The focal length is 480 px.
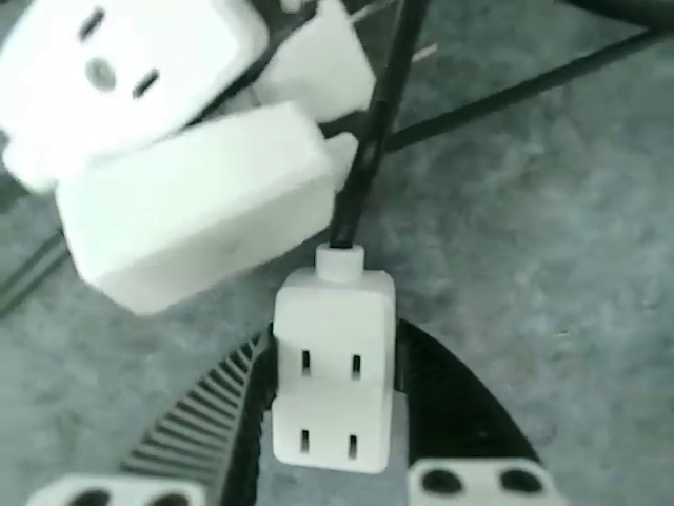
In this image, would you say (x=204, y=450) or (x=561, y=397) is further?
(x=561, y=397)

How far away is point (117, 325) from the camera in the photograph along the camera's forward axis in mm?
134

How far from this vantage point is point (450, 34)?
119mm

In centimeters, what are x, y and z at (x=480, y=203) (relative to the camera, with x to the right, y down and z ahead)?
(4.3, -1.3, 13.4)

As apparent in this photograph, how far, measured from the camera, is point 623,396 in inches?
6.16

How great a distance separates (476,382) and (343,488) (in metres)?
0.086

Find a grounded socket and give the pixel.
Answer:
(117, 69)

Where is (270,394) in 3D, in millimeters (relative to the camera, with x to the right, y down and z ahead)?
(-14, 34, 112)

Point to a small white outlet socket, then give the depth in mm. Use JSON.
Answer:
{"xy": [335, 395], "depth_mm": 115}

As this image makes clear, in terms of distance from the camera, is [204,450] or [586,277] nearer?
[204,450]

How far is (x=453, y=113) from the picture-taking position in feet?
0.413

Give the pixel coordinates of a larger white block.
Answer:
(191,211)

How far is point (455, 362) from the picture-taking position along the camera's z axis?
10.7cm

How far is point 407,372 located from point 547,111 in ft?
0.251

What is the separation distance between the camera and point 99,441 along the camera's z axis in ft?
0.506

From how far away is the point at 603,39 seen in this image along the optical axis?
0.117 m

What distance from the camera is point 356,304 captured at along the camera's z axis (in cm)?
10.9

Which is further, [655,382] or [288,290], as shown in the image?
[655,382]

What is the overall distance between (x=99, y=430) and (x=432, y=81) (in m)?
0.145

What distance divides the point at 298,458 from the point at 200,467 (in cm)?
4.8
